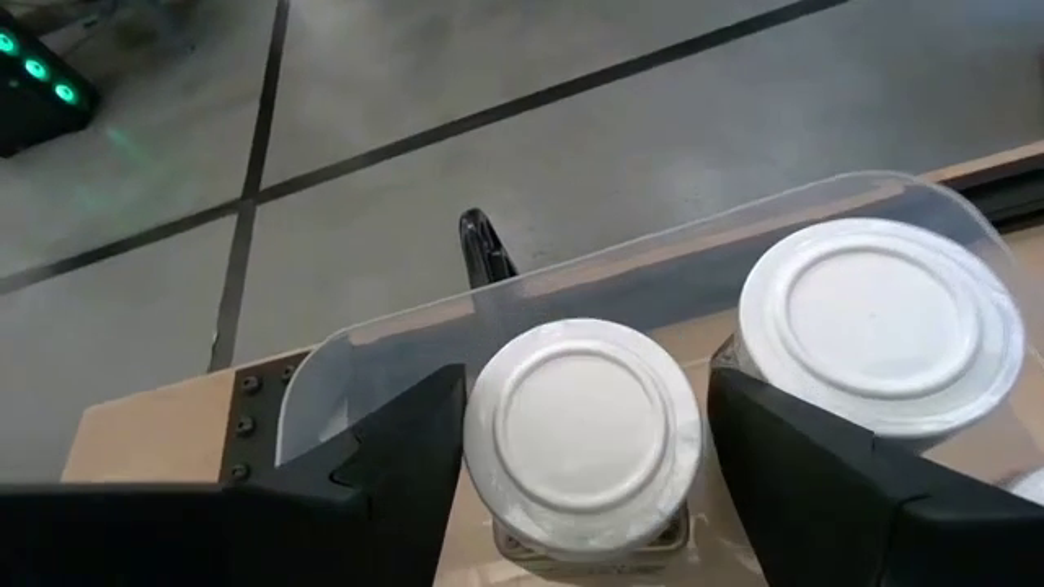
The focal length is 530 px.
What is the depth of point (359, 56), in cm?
206.1
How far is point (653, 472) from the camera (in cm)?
8.4
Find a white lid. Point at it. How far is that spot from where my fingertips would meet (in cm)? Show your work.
Where the fingertips would meet: pixel (575, 391), depth ≈ 11.0 cm
White lid: pixel (581, 418), depth ≈ 9.1 cm
Forward = object depth - fingertip depth = 9.1 - 11.0 = -1.9 cm
Right of the fingertips ≈ -0.1 cm
Down from the fingertips ≈ 0.1 cm
Straight-line distance = sqrt(forward^2 + right^2 + down^2) = sqrt((-1.9)^2 + (-0.1)^2 + 0.1^2) = 1.9 cm
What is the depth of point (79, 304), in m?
1.775
